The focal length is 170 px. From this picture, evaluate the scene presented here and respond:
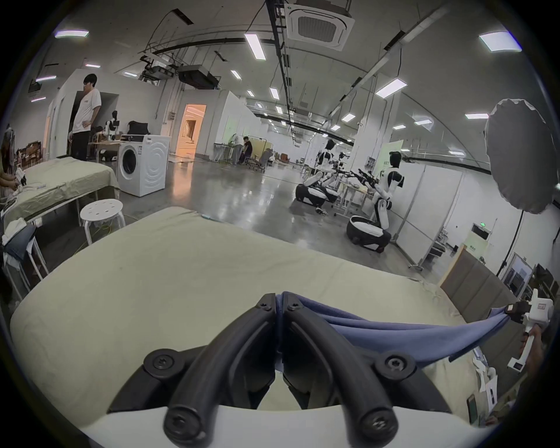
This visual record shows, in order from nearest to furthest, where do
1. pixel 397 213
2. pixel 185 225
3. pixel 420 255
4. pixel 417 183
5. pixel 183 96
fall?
pixel 185 225, pixel 420 255, pixel 417 183, pixel 397 213, pixel 183 96

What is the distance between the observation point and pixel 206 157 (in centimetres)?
619.1

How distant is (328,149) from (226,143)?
5191 millimetres

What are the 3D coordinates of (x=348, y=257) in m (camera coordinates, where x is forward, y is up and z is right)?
(1.941, -0.415, 0.849)

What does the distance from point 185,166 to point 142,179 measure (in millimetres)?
2992

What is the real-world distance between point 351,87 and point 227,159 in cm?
622.9

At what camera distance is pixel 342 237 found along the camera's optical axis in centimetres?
254.5

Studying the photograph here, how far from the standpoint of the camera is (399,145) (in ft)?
8.636

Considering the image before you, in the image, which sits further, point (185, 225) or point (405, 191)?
point (405, 191)

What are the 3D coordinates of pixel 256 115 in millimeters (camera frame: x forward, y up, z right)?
(6812, 5236, -1140)

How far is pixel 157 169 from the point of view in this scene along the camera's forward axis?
187.5 cm

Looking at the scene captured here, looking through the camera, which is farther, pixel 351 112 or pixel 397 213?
pixel 351 112

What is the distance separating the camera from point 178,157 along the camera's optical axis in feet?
17.508

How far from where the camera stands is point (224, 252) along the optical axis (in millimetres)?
630

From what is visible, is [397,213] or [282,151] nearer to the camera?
[397,213]

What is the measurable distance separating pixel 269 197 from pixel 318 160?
139.9 centimetres

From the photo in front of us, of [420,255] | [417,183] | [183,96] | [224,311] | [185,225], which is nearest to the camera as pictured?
[224,311]

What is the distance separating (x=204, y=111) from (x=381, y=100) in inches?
275.31

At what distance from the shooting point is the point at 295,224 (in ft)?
8.190

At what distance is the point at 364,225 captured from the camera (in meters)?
2.315

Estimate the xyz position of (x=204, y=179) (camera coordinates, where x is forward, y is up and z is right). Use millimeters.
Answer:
(3448, 1037, -1735)

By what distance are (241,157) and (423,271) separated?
7446 millimetres

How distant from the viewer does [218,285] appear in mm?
469
